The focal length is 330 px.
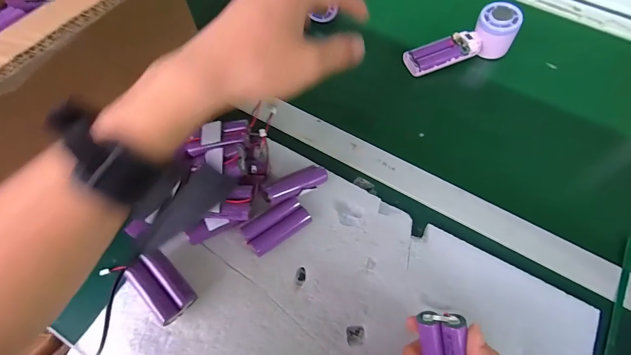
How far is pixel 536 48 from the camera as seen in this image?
506 millimetres

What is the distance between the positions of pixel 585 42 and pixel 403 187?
1.306 feet

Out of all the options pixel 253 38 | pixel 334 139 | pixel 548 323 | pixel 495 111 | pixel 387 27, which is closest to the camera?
pixel 253 38

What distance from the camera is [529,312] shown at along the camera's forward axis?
1.014 feet

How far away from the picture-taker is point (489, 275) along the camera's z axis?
33.1 cm

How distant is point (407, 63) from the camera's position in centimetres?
47.4

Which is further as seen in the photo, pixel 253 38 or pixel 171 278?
pixel 171 278

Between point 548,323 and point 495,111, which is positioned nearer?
point 548,323

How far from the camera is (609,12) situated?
0.541m

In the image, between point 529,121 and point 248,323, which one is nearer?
point 248,323

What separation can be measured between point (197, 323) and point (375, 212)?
0.675 ft

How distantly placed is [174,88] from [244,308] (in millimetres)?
218

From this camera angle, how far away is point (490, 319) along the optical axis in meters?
0.310

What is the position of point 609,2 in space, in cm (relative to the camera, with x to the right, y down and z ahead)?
(50.2, -29.8, 55.1)

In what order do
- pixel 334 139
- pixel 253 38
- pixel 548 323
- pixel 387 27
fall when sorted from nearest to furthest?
pixel 253 38
pixel 548 323
pixel 334 139
pixel 387 27

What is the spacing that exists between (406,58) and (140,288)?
43.2cm

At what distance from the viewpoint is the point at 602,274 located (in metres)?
0.340

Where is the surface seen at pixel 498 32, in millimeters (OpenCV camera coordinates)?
(258, -204, 460)

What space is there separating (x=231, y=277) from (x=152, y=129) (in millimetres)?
195

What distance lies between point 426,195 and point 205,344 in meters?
0.272

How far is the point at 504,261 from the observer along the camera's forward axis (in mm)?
341

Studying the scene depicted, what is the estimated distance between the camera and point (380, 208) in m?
0.367

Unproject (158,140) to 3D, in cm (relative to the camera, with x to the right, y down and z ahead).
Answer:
(-8.3, -2.0, 18.2)
